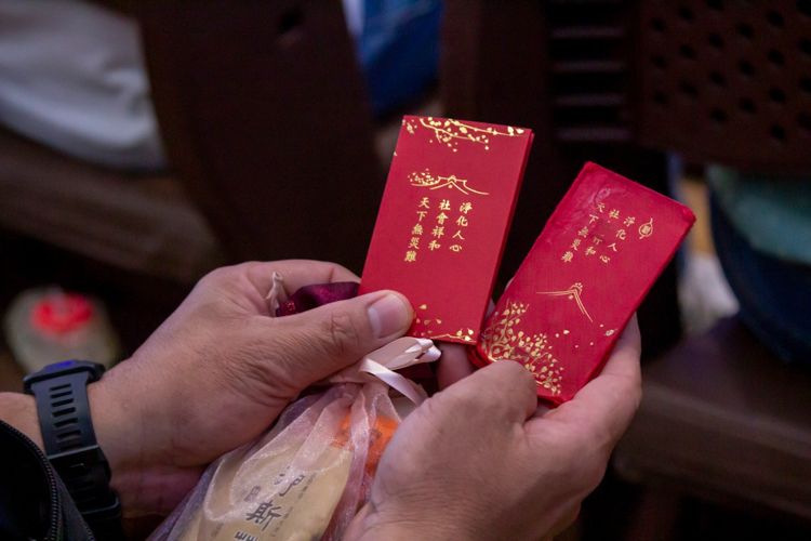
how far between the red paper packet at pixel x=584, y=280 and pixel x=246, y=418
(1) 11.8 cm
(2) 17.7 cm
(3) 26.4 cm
2

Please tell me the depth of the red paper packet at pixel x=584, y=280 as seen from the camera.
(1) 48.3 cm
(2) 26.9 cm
1

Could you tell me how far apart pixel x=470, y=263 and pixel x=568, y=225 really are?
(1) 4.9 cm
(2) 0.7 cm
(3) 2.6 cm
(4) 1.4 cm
1

